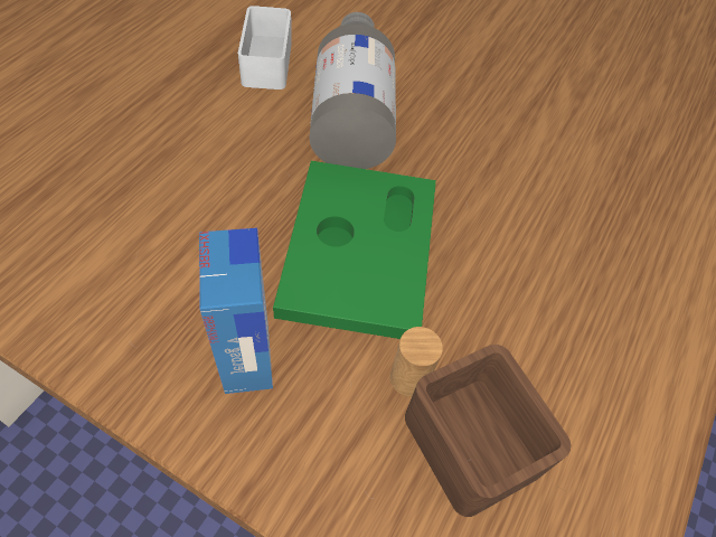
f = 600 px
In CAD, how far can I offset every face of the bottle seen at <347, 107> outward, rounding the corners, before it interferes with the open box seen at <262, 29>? approx. 27 mm
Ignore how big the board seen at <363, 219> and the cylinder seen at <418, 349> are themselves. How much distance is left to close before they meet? approx. 14 mm
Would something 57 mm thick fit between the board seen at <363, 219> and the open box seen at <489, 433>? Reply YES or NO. NO
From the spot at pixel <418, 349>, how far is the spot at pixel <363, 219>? approx. 126 mm
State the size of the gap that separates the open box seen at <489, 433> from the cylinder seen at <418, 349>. approx. 4 mm
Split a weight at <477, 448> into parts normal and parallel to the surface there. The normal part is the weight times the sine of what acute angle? approx. 90 degrees
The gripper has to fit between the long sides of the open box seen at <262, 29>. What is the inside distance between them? approx. 35 mm
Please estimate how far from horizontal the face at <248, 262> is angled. approx. 0 degrees
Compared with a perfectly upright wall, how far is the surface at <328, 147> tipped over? approx. 0 degrees
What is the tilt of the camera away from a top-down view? approx. 34 degrees
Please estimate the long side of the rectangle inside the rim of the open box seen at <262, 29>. approx. 67 mm
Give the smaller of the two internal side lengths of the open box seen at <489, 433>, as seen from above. approx. 52 mm
